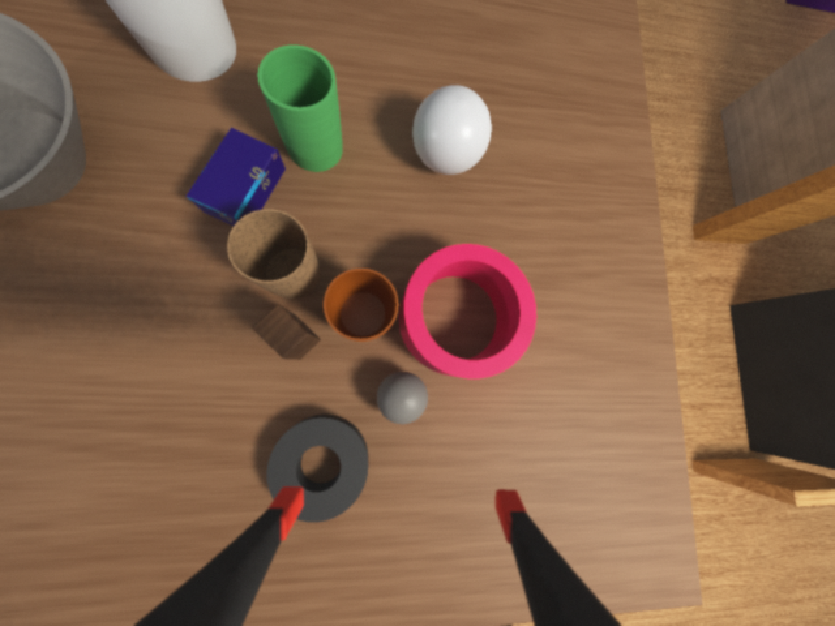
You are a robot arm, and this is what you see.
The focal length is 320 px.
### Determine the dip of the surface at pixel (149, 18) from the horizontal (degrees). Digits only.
89

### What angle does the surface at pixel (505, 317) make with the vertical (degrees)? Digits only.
0

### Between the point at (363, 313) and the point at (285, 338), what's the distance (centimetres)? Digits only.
7.2

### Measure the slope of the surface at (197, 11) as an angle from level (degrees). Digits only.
89

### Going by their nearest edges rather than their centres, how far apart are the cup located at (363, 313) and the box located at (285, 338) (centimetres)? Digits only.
1.5

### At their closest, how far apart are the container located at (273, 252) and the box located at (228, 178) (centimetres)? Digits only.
2.7

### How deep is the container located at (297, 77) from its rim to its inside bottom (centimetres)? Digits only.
6.9

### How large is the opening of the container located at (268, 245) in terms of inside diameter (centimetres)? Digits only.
4.7

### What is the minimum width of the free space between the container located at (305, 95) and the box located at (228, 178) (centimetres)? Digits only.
0.9

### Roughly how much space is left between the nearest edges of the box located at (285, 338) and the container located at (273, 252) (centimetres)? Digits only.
1.1

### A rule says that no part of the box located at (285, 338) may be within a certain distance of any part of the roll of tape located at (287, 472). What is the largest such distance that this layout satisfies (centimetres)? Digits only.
4.6

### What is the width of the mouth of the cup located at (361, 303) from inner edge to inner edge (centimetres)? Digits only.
4.8

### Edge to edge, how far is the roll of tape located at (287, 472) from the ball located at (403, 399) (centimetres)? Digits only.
2.3

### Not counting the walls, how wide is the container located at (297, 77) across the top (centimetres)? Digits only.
4.6

